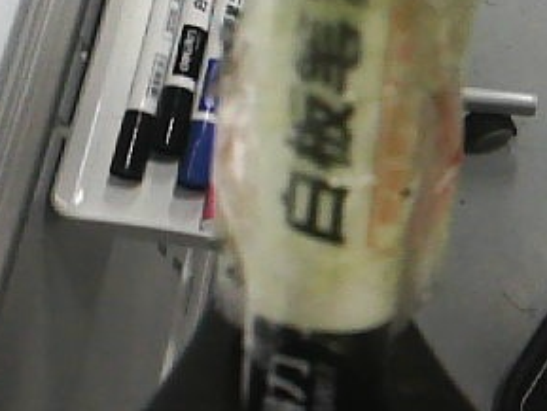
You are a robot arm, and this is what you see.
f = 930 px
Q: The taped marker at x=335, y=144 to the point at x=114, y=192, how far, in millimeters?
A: It comes to 352 mm.
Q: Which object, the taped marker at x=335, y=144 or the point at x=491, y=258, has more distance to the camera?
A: That's the point at x=491, y=258.
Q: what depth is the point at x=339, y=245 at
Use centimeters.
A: Around 8.9 cm.
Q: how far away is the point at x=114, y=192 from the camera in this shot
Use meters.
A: Around 0.429 m.
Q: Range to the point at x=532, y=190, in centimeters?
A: 112.1 cm or so.
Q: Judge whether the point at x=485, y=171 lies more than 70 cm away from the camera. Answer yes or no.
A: Yes.
